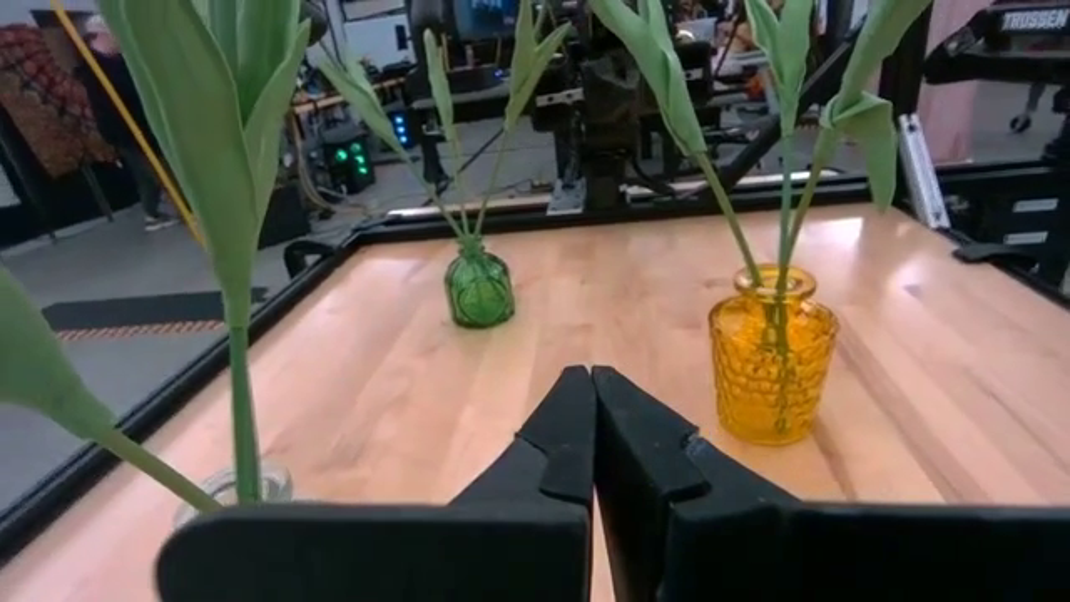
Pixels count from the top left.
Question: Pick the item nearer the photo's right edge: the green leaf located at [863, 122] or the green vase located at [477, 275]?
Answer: the green leaf

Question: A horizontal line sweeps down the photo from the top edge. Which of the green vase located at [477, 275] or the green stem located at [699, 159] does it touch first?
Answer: the green stem

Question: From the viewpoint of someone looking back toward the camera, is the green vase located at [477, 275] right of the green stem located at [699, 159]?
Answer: yes

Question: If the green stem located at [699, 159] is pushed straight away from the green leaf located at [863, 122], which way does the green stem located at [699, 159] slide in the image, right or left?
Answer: left

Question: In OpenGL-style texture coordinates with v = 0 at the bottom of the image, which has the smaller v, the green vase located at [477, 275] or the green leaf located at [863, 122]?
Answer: the green vase

